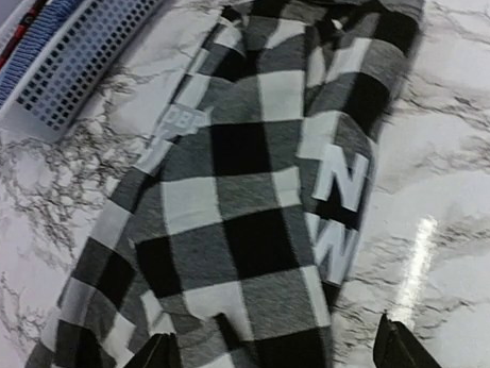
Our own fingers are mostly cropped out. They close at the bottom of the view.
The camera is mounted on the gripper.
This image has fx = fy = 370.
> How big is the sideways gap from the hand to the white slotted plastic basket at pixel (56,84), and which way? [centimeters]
left by 23.5 cm
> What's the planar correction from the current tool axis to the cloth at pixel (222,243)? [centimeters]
left by 2.7 cm; down by 5.6 cm
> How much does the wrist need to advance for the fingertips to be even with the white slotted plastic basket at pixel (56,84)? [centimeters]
~30.8 cm
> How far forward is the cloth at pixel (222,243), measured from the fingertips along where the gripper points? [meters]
~0.123 m
